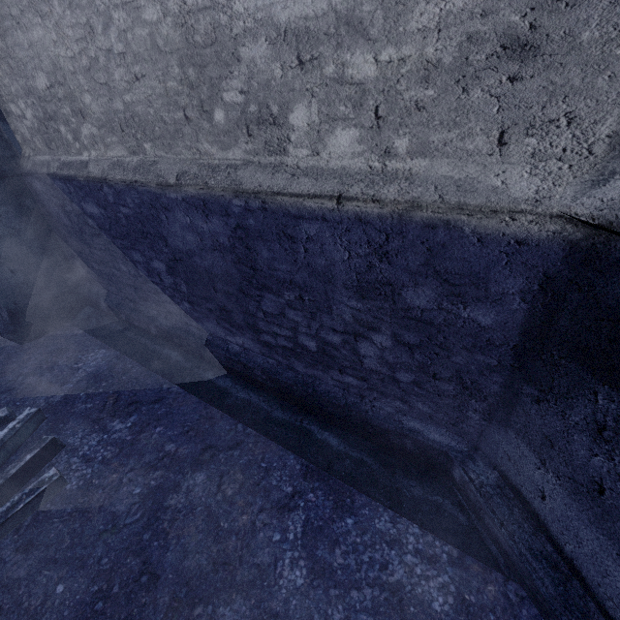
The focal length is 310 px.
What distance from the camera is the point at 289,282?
258 centimetres

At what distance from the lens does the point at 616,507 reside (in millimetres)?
1477

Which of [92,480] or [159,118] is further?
[92,480]

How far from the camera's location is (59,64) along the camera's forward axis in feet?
9.82

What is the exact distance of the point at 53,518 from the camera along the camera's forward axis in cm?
276

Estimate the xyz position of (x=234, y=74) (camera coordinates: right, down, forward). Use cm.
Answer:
(-50, -157, 206)

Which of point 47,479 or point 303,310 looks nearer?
point 303,310

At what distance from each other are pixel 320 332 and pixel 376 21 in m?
2.04

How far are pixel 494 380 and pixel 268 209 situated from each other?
6.42 ft

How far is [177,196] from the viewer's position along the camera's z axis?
109 inches

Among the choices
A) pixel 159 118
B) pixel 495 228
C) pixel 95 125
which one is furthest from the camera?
pixel 95 125

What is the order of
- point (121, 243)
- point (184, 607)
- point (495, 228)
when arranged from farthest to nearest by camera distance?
1. point (121, 243)
2. point (184, 607)
3. point (495, 228)

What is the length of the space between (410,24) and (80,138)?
3.64 meters

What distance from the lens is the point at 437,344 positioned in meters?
2.14

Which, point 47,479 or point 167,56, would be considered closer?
point 167,56

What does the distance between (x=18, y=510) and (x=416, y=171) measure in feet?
13.5

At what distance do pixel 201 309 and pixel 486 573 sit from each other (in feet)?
11.6

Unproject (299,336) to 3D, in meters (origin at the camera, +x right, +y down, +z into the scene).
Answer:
(-0.10, 0.25, 2.95)

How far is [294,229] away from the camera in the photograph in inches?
88.1

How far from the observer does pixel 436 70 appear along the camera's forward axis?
1.49 meters

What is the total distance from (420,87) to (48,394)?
5.10 metres

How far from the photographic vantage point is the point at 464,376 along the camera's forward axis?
218 centimetres

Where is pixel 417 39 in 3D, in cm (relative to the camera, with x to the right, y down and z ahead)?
(51, -129, 147)
